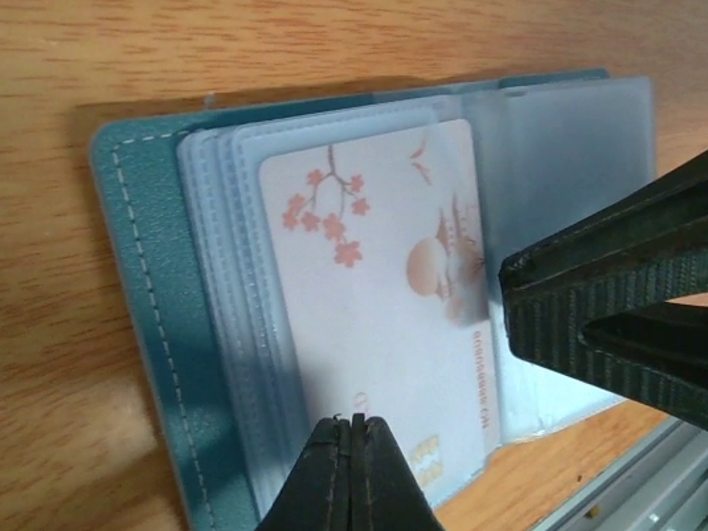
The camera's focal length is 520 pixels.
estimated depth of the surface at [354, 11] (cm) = 10.9
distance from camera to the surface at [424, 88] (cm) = 12.3
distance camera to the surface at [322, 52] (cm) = 10.6
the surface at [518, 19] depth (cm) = 14.2
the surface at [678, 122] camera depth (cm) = 21.0
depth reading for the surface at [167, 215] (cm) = 8.4
